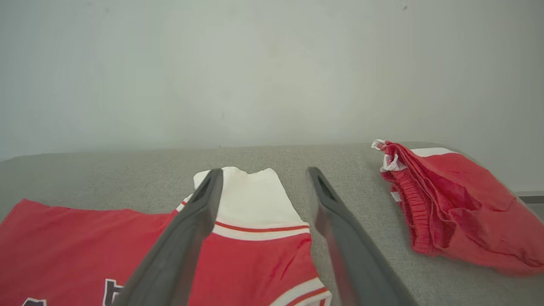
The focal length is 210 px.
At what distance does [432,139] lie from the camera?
0.506 meters

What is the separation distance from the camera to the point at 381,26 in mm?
385

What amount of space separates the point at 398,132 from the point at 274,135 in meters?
0.302

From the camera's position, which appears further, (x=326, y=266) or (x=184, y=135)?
(x=184, y=135)

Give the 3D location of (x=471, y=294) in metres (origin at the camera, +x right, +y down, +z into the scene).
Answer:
(0.181, 0.113, 0.178)

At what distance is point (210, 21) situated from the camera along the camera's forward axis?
40.2 centimetres

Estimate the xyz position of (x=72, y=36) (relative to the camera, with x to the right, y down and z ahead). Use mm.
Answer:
(-437, -291, 432)

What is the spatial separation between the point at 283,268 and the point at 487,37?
1.844 feet

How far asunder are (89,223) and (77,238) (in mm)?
24

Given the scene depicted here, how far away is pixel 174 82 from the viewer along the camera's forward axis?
47.6 cm

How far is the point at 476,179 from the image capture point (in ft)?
0.812

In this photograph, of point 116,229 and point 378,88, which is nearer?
point 116,229

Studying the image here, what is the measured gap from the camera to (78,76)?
48.4cm

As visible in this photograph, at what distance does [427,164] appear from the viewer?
0.718ft

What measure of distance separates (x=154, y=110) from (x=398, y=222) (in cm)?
56.2

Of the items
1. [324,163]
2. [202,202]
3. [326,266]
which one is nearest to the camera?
[202,202]

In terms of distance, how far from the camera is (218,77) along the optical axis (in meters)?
0.463

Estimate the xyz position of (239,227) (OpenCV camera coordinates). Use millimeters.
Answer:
(-37, 67, 241)

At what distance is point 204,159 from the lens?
38.0cm

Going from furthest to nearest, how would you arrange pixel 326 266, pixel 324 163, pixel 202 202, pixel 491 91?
pixel 491 91 → pixel 324 163 → pixel 326 266 → pixel 202 202

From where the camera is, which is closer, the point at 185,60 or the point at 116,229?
the point at 116,229

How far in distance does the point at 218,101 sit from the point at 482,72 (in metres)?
0.572

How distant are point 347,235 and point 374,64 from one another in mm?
462
